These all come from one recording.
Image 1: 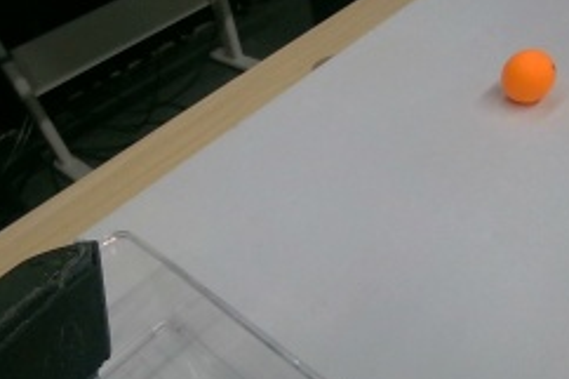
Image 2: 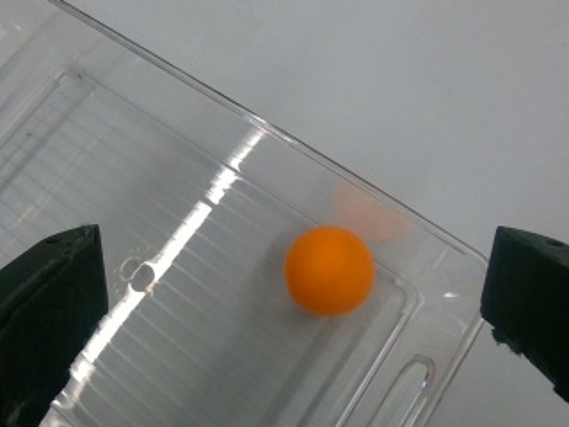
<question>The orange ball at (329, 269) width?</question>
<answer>0.039m</answer>
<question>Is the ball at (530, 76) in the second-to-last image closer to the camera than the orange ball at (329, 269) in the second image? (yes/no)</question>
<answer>no</answer>
